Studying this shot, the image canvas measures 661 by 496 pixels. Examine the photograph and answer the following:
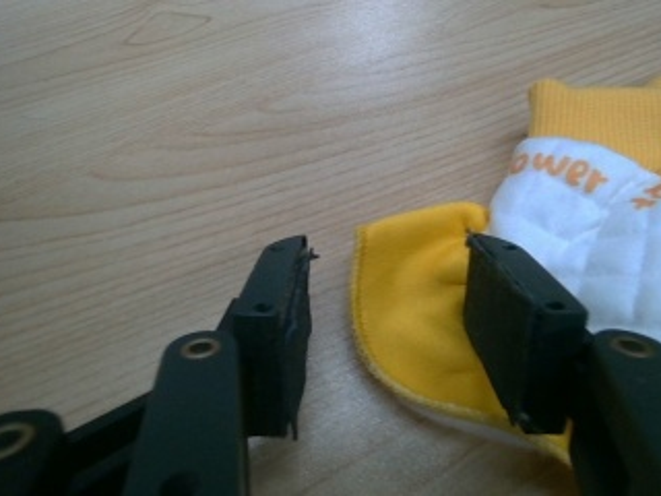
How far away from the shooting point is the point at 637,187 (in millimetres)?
90

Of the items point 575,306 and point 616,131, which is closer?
point 575,306

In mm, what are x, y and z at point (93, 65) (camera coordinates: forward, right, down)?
(152, -79, -61)

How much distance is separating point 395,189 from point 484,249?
0.05 metres

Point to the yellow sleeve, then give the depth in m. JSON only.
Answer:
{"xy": [410, 300], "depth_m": 0.096}

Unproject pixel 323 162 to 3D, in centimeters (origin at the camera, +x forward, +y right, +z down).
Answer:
(13.3, -0.2, -2.5)

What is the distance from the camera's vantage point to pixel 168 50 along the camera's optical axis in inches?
6.12

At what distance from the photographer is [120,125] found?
0.14 metres

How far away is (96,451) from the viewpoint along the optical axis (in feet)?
0.21

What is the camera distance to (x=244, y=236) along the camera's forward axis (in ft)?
0.40

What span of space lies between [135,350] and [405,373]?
0.208ft

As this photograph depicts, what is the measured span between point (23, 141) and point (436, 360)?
0.13m

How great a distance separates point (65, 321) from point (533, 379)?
105mm

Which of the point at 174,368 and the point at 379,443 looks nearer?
the point at 174,368

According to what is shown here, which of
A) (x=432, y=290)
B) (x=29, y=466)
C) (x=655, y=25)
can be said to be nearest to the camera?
(x=29, y=466)

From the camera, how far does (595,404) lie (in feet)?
0.20

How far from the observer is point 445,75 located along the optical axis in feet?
0.50

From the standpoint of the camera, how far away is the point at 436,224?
0.325 feet
